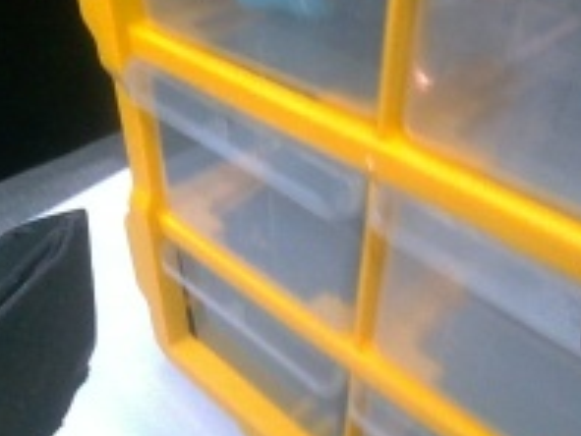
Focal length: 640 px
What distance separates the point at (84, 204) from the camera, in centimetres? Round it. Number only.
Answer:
50
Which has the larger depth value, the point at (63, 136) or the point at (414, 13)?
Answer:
point at (63, 136)
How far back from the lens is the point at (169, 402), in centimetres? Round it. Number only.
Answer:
36
